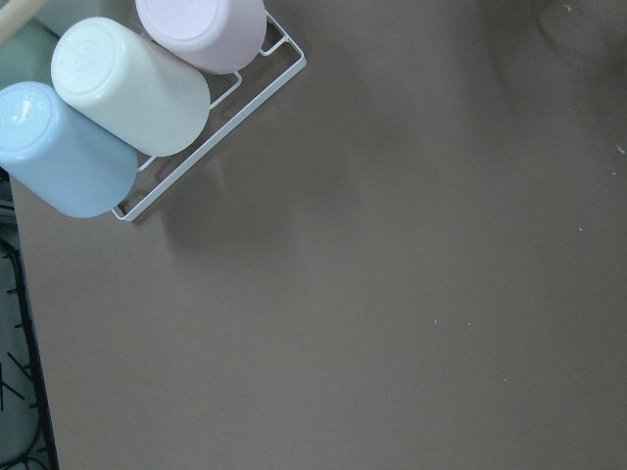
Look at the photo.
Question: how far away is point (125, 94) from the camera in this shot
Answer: about 284 millimeters

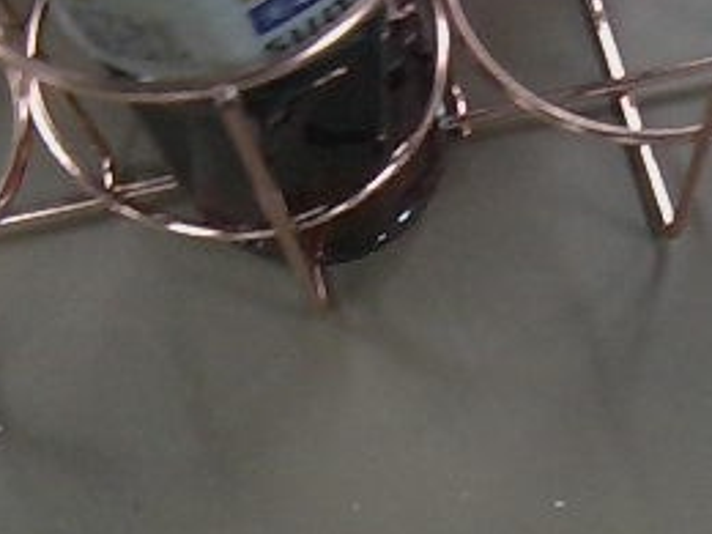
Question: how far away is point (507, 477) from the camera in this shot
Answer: about 286 millimeters

